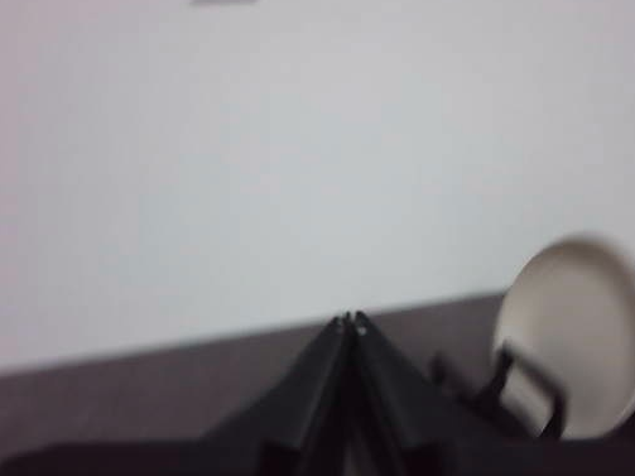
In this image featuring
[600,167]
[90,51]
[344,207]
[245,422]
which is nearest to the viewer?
[245,422]

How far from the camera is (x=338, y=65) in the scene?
76.0cm

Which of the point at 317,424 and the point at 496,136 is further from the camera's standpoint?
the point at 496,136

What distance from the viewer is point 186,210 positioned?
2.506ft

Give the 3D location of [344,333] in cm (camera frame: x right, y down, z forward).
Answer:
(0.5, 2.0, 11.8)

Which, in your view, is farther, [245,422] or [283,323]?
[283,323]

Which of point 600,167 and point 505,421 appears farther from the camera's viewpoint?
point 600,167

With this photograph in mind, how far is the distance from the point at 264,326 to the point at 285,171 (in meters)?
0.22

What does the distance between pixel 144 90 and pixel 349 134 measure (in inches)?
10.57

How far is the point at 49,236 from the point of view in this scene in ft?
2.43

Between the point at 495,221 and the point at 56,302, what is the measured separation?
2.035 feet

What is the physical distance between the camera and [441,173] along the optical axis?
0.82 m

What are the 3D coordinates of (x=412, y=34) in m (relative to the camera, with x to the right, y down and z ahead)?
(0.129, -0.278, 0.769)

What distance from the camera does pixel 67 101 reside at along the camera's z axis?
0.71m

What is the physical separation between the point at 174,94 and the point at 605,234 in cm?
69.0

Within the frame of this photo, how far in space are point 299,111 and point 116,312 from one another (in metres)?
0.36

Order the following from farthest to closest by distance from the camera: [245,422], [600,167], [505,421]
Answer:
[600,167] > [505,421] > [245,422]

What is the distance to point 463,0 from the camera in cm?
77.2

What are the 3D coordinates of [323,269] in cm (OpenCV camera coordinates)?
(0.9, 4.5, 82.2)

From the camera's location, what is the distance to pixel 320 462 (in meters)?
0.09

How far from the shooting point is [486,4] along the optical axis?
2.556 ft

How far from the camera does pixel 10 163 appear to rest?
0.71 meters

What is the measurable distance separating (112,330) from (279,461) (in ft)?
2.53
